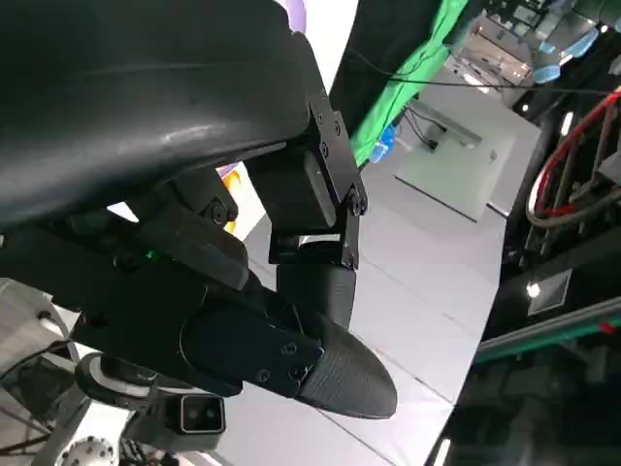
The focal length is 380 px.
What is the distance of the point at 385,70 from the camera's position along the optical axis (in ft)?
2.61

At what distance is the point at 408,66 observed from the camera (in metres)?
0.79

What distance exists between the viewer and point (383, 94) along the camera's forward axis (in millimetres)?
844

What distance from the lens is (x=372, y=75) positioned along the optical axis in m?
0.81

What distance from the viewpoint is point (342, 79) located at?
0.84 metres

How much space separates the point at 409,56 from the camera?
30.07 inches
